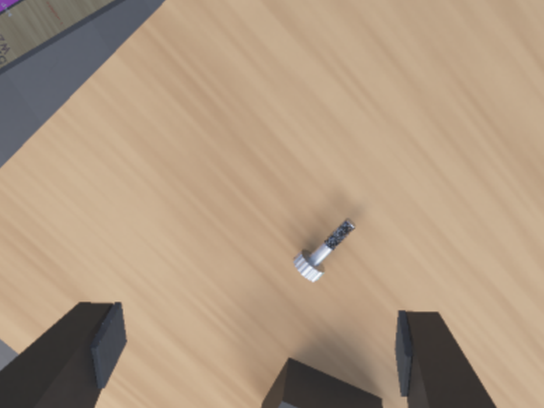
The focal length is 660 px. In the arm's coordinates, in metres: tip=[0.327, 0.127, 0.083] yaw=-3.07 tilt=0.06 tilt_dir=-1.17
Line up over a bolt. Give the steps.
Bolt: at (322, 252)
Spot straight below the gripper: (292, 189)
Offset right in the picture ≈ 0.012 m
Offset up in the picture ≈ -0.020 m
Picture right, in the arm's axes = (cos(yaw), sin(yaw)) = (cos(-3.07), sin(-3.07)) = (-0.997, -0.072)
Picture up, in the arm's axes = (-sin(yaw), cos(yaw)) = (0.072, -0.997)
Move = offset right × picture right + offset up × picture up = 0.012 × (-0.997, -0.072) + (-0.020) × (0.072, -0.997) = (-0.013, 0.019) m
New position = tip + move = (0.327, 0.127) + (-0.013, 0.019) = (0.314, 0.146) m
Distance to move = √((-0.013)² + 0.019²) = 0.023 m
Lined up before moving (within 0.02 m)? 0.023 ≥ 0.02, so no
